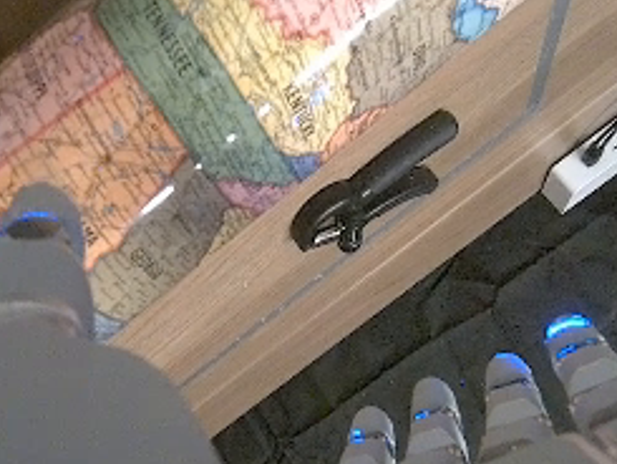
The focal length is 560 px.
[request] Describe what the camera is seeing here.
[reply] A grey robot hand with glowing blue lights on its fingers is reaching over a wood-look surface. A black handled tool lies on the surface beside a colourful, glossy map showing US states. Below the surface's edge there is dark, wrinkled fabric, with part of a white object at the right.
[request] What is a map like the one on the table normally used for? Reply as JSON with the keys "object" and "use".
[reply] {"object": "map", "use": "finding places and seeing where they are in relation to each other"}
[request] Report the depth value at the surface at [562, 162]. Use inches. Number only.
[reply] 32.1
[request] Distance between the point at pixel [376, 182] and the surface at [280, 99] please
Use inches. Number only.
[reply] 11.3
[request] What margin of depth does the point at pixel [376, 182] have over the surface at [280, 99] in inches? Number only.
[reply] 11.0
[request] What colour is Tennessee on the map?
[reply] Tennessee is green.
